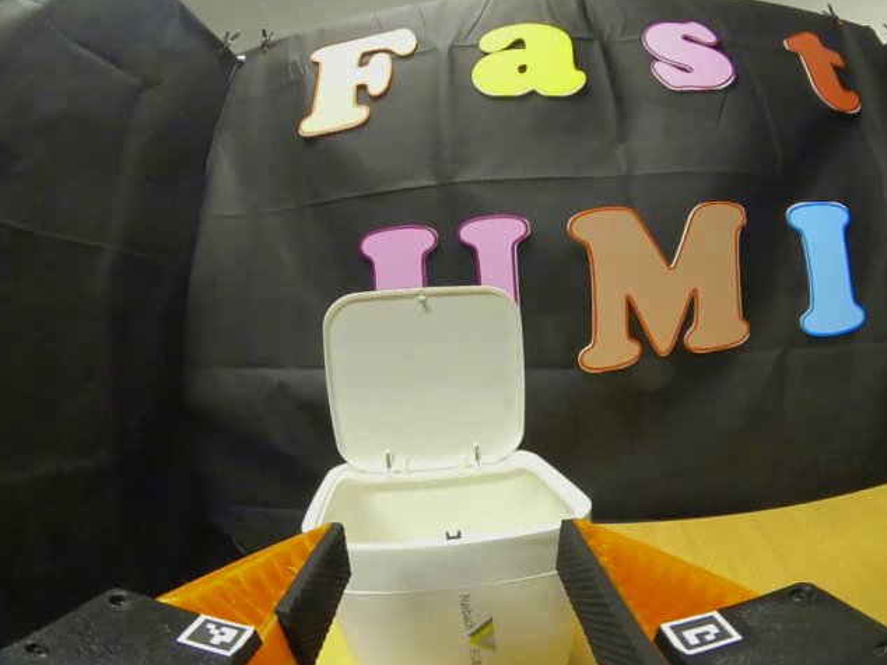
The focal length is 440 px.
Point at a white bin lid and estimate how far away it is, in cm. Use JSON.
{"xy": [424, 367], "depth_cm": 41.0}
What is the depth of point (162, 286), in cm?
71.3
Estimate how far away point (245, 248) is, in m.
0.841
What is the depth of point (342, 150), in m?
0.829
